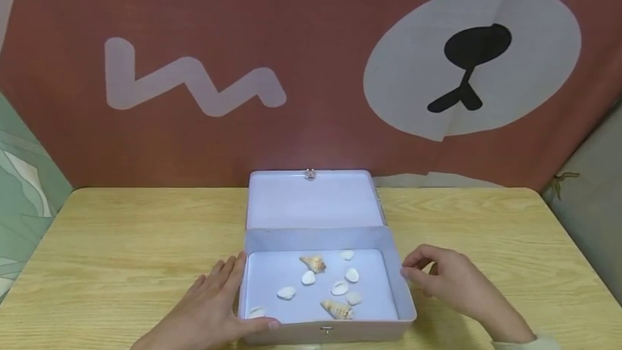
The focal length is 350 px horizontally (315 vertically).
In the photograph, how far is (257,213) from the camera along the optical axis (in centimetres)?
62.4

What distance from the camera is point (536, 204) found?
755 mm

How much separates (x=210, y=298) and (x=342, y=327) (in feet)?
0.609

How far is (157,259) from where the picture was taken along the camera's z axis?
0.609m

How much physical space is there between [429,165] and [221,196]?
430mm

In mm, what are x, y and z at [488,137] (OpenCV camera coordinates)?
(334, -79, 679)

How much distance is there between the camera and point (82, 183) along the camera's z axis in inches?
28.53

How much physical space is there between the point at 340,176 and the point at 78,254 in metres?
0.515

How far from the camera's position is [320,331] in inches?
18.87

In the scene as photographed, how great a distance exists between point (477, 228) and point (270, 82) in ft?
1.659

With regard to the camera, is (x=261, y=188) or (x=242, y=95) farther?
(x=261, y=188)

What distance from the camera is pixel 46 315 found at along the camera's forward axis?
53.0cm

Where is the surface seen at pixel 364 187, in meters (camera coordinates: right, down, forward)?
(0.105, 0.029, 0.706)

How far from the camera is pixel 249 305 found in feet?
1.801

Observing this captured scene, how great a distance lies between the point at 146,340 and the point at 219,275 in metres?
0.140

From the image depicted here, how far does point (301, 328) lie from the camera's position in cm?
46.9

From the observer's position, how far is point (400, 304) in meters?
0.562

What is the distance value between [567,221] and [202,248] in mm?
721

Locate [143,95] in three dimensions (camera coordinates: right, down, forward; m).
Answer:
(-0.271, -0.142, 0.566)

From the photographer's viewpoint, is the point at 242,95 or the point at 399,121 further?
the point at 399,121
